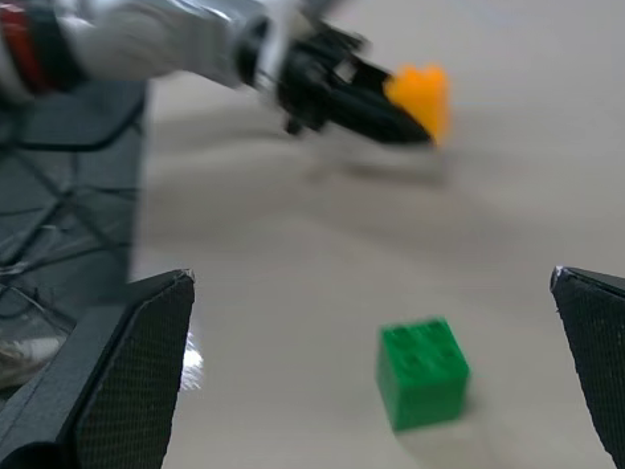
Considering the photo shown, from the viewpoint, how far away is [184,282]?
0.093 meters

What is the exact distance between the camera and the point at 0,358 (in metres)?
1.058

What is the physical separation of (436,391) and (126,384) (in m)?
0.163

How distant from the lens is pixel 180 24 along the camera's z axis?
34.2cm

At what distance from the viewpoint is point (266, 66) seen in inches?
13.53

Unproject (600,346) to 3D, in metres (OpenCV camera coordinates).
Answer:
(0.047, 0.018, 0.084)

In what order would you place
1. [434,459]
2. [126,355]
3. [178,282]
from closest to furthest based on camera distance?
[126,355] → [178,282] → [434,459]

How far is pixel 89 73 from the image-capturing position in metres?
0.351

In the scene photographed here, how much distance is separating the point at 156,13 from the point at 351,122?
0.142m

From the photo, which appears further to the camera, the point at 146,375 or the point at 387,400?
the point at 387,400

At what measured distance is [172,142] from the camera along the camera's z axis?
41.3 centimetres

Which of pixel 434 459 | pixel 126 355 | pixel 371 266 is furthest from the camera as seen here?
pixel 371 266

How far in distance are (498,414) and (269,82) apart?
239 mm

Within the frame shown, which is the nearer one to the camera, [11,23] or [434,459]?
[434,459]

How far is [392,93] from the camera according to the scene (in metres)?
0.353

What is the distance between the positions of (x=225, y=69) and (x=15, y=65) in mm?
132

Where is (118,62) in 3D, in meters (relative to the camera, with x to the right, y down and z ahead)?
(-0.128, -0.113, 0.347)

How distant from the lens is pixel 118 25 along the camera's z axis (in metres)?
0.331

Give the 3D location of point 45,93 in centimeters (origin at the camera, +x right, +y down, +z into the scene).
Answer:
(-18.1, -9.6, 35.7)

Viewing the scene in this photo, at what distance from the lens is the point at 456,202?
0.343m

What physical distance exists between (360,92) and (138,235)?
16.8 centimetres

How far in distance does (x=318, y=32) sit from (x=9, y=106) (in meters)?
0.213
